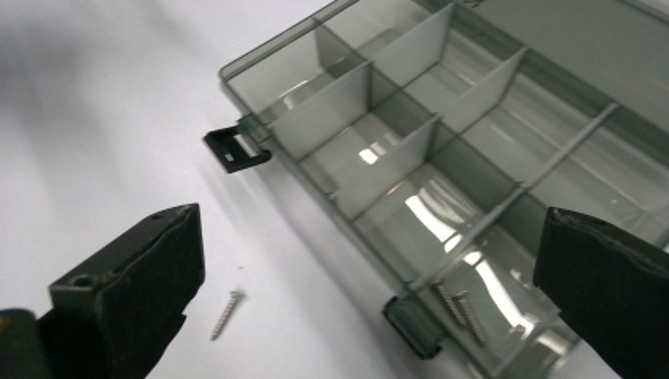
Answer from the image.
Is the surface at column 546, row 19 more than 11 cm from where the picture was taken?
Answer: Yes
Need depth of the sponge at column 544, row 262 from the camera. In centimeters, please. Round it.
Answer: No sponge in view
